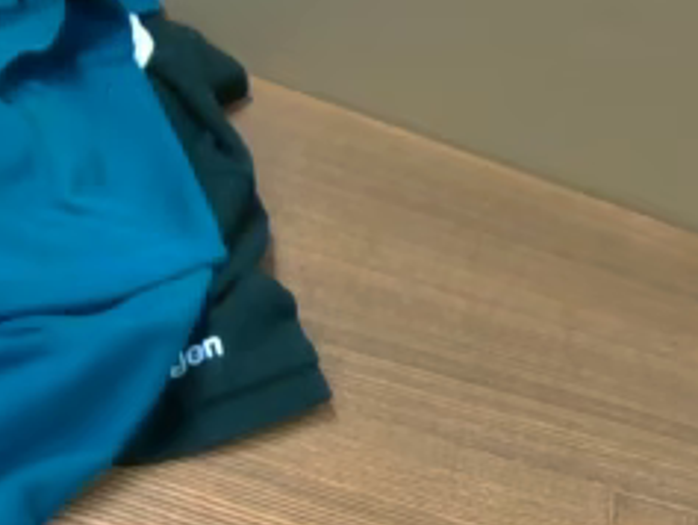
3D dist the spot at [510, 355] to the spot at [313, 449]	5 inches
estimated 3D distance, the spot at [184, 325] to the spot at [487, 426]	5 inches
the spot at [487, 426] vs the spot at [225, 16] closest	the spot at [487, 426]
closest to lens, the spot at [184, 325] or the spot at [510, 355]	the spot at [184, 325]
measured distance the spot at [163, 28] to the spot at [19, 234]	9 inches
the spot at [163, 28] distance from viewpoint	23 inches
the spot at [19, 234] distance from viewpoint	15 inches
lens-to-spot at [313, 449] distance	14 inches
